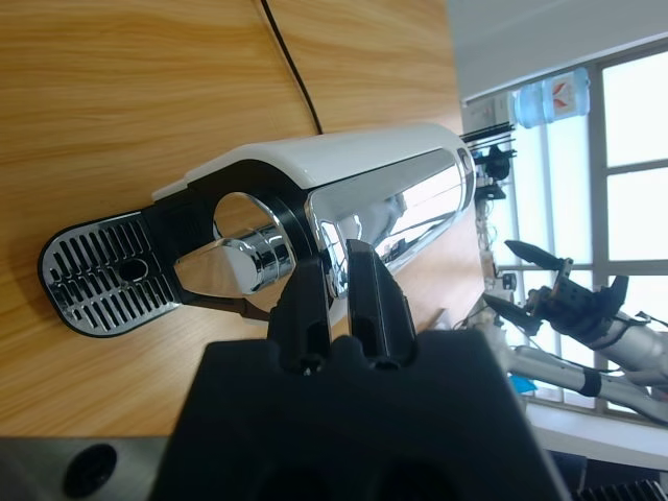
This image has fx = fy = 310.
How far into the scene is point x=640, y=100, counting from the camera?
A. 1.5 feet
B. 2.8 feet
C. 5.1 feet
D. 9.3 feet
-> C
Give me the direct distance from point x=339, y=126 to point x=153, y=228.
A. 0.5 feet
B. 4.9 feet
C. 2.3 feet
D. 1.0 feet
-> D
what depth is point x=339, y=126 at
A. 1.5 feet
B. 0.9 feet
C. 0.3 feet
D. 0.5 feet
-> A
